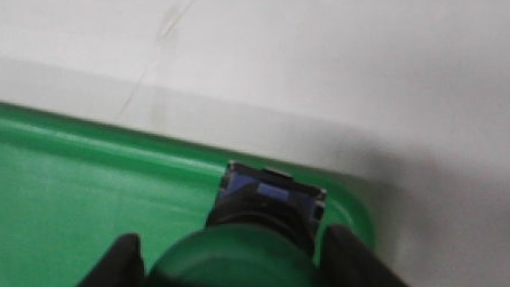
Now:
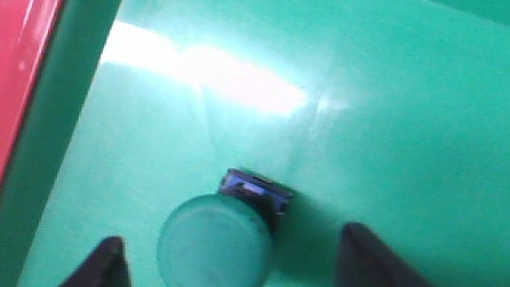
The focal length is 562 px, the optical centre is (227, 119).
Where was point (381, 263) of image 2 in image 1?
on the gripper
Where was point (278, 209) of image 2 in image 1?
out of view
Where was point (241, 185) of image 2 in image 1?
out of view
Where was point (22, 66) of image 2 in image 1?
out of view
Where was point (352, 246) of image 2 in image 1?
on the gripper
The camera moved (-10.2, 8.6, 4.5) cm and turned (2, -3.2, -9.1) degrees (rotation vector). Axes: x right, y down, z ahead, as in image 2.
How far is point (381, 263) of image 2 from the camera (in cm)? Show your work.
Same point in image 1: it moves with the camera, so can't triangulate
Depth ≈ 9.5 cm
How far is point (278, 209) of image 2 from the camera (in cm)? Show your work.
Same point in image 1: out of view, so can't triangulate
Depth ≈ 23.6 cm
